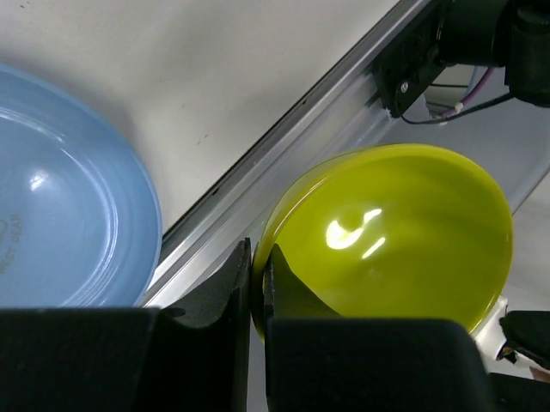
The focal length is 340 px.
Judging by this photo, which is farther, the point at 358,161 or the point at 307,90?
the point at 307,90

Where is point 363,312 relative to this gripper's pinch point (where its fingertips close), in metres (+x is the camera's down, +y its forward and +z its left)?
(0.038, 0.030, -0.054)

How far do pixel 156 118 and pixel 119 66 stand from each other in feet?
0.122

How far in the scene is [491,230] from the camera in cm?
14.7

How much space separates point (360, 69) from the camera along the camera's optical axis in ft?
0.988

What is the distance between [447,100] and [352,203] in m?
0.301

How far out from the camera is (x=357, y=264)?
0.185 meters

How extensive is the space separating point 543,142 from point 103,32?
75.4 centimetres

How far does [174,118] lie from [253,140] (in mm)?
67

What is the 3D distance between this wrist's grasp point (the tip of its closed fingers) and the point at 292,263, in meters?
0.029

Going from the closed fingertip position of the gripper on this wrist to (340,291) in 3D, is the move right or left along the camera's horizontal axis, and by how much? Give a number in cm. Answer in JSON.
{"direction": "right", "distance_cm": 4.2}

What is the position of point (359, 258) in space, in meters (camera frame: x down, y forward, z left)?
(0.028, 0.185, -0.047)

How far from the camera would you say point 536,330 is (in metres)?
0.107

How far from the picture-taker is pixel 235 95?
24.6cm

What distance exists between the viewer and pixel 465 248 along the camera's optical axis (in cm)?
16.0

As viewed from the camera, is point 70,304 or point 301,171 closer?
point 70,304

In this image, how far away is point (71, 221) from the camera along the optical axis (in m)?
0.211

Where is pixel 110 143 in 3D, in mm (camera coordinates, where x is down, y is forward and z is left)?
(-37, 189, 93)

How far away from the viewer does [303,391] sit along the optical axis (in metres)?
0.029

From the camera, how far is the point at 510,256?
0.476ft

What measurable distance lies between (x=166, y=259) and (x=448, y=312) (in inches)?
7.88

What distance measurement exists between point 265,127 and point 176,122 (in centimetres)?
7.3

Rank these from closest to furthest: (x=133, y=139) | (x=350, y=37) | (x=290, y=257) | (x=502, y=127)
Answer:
(x=290, y=257), (x=133, y=139), (x=350, y=37), (x=502, y=127)

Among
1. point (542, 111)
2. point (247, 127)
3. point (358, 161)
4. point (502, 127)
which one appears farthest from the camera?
point (542, 111)

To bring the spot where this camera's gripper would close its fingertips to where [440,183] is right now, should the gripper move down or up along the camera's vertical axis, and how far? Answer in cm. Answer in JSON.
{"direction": "up", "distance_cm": 2.9}

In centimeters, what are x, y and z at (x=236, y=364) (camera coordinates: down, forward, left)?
(3.1, 6.6, 0.7)

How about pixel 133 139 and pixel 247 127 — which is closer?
pixel 133 139
